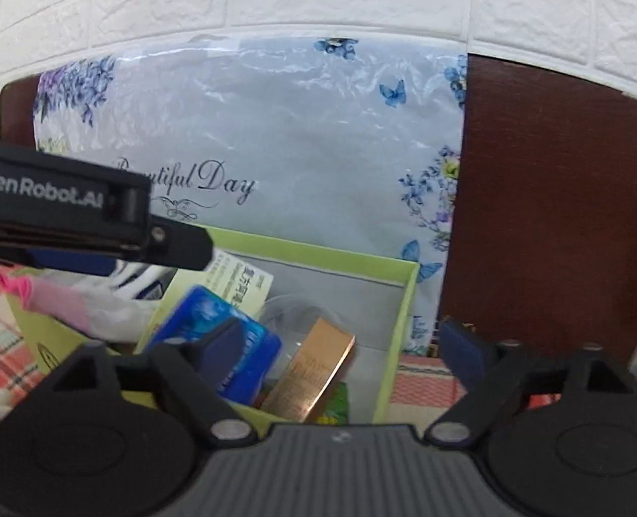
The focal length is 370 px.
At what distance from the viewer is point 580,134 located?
20.5cm

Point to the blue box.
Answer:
[215, 319]

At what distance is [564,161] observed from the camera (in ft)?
0.71

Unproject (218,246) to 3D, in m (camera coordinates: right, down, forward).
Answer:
(-0.084, -0.010, 0.309)

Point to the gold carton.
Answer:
[314, 374]

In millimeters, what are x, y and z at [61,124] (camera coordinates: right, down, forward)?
(-301, -147, 336)

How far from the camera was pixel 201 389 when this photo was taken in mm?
72

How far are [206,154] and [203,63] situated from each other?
7.7cm

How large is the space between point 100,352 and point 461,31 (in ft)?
0.93

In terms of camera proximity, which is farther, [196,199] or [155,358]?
[196,199]

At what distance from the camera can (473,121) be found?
22.7 cm

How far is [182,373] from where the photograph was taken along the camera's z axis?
0.256 ft

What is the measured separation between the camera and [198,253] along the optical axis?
0.14m

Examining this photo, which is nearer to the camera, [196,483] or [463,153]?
[196,483]

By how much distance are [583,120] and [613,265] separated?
0.12 m

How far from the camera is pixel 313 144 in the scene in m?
0.27

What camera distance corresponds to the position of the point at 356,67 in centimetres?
23.6

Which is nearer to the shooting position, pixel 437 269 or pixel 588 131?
pixel 588 131

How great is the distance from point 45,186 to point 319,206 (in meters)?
0.22

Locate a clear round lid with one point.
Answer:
[289,313]
